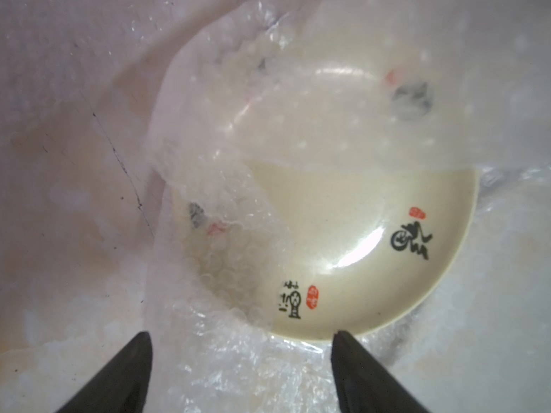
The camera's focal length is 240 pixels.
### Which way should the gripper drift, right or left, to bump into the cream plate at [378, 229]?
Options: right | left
right

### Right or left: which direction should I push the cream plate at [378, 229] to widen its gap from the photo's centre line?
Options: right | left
right

